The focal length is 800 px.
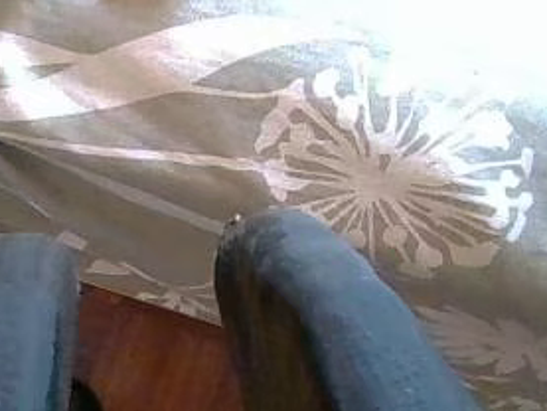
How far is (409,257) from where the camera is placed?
0.30 meters

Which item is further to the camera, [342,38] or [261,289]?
[342,38]

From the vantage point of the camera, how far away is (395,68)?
0.904 feet

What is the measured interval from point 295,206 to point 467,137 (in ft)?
0.20

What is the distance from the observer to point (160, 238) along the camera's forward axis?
33.8 cm

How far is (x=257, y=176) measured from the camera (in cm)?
29.0

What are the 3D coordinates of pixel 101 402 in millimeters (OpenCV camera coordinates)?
(-152, 174, 673)

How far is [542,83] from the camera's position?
11.13 inches

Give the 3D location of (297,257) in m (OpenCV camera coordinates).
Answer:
(0.002, 0.005, 0.080)

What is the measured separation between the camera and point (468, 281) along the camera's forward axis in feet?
0.99

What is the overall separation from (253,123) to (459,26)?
7.3 centimetres

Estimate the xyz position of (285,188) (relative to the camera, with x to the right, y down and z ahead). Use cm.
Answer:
(0.3, -0.5, 28.9)

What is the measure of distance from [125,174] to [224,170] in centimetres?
3.9

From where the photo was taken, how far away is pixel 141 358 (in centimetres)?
67.9

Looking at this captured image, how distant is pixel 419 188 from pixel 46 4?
0.470 ft

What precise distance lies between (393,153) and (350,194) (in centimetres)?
2.0

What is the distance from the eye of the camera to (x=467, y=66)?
0.918 ft

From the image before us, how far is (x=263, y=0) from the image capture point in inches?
10.78

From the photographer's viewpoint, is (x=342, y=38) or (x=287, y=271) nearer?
(x=287, y=271)

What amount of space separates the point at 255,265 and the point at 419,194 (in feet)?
0.68
